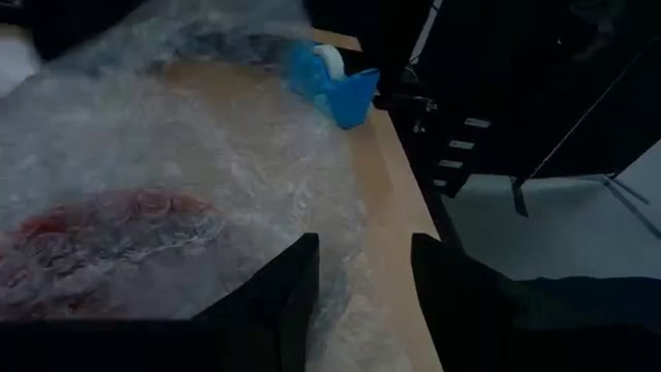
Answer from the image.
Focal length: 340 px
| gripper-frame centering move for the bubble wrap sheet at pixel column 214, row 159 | Left 11.6 cm, down 2.1 cm |
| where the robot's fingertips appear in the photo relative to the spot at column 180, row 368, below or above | Above |
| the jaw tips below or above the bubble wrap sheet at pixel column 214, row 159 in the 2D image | Below |
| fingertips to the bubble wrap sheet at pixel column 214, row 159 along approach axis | 19.1 cm |
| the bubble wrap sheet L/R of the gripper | Left |
